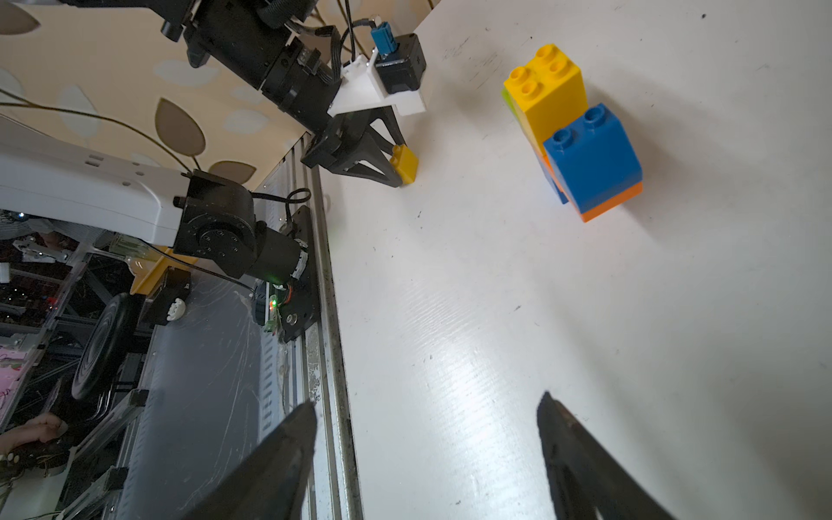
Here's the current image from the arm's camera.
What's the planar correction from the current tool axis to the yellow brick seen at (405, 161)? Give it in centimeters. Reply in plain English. The in-plane displacement from the gripper axis to the yellow brick seen at (405, 161) amounts to 1.9 cm left and 3.1 cm up.
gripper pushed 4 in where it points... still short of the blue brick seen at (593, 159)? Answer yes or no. No
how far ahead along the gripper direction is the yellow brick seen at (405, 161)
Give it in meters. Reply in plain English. Along the gripper's pointing direction, the yellow brick seen at (405, 161) lies ahead of the fingertips by 0.274 m.
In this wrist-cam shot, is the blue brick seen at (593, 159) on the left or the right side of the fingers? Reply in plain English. Horizontally, the blue brick seen at (593, 159) is offset from the gripper to the right.
